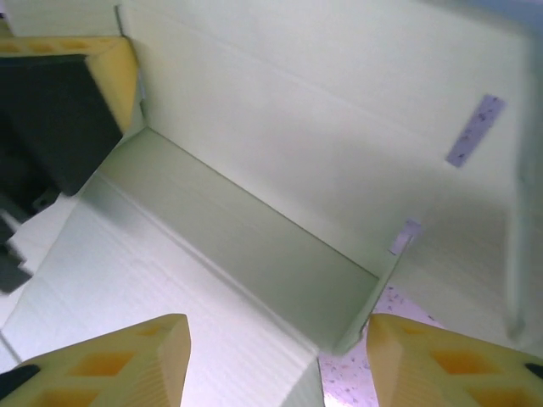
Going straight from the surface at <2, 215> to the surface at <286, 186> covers 10.0 centimeters.
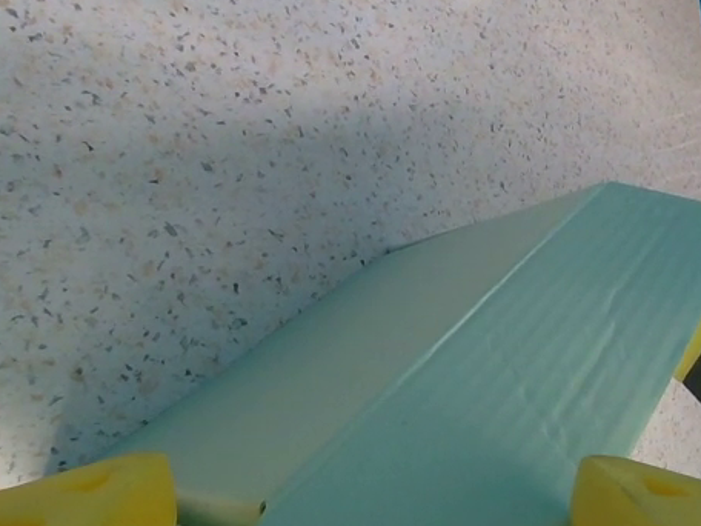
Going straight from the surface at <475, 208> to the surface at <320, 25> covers 11.6 centimeters.
